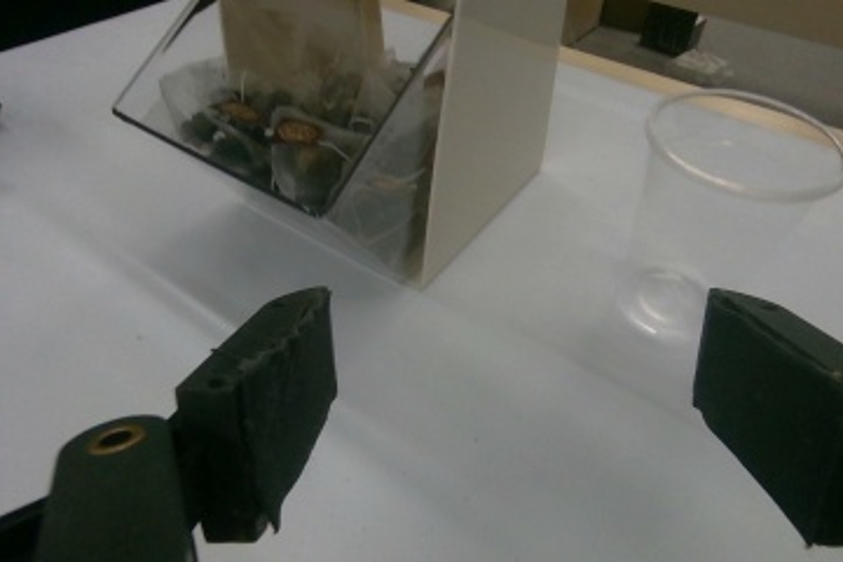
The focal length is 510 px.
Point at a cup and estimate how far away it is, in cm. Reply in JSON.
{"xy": [745, 160], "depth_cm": 21.3}
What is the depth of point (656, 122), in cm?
19.4
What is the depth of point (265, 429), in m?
0.069
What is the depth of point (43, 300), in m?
0.245
